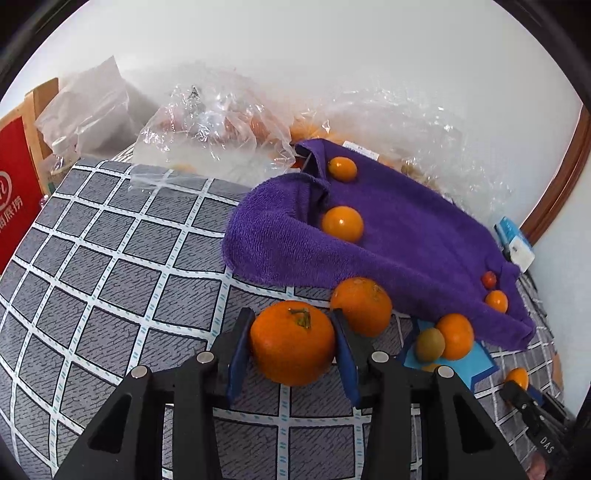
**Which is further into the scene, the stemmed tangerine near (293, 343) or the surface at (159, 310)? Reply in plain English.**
Between the surface at (159, 310) and the stemmed tangerine near (293, 343), the one that lies farther from the camera is the surface at (159, 310).

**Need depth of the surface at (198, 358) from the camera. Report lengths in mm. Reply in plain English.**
In this image, the depth of the surface at (198, 358) is roughly 74 millimeters.

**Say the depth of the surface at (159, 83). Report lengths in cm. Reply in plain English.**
From the lens, the surface at (159, 83) is about 30.5 centimeters away.

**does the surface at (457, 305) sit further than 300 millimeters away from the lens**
no

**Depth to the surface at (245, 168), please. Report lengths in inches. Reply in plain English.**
Relative to the camera, the surface at (245, 168) sits at a depth of 8.4 inches.

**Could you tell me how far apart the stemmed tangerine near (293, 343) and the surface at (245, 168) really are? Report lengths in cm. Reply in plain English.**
distance from the stemmed tangerine near (293, 343) to the surface at (245, 168) is roughly 18.2 centimeters

